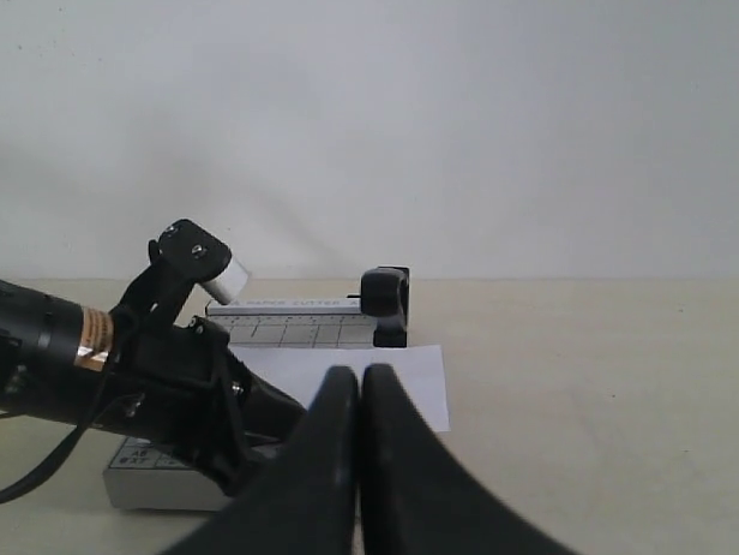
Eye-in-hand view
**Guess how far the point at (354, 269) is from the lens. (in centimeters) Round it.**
70 centimeters

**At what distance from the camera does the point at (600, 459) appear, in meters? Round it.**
0.43 meters

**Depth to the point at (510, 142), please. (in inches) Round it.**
24 inches

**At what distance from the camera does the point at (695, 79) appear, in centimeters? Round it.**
58 centimeters

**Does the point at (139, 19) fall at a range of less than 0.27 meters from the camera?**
no

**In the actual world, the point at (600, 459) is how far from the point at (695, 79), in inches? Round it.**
15 inches

